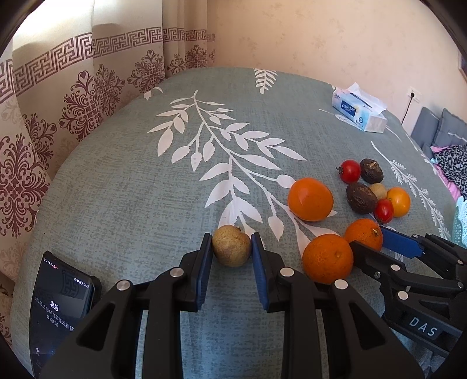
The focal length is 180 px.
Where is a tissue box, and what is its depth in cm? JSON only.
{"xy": [346, 101], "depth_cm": 30.6}
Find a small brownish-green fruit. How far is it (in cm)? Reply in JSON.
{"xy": [231, 244], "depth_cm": 10.6}
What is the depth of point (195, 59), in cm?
57.7
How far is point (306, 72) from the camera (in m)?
0.85
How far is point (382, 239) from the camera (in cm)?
10.6
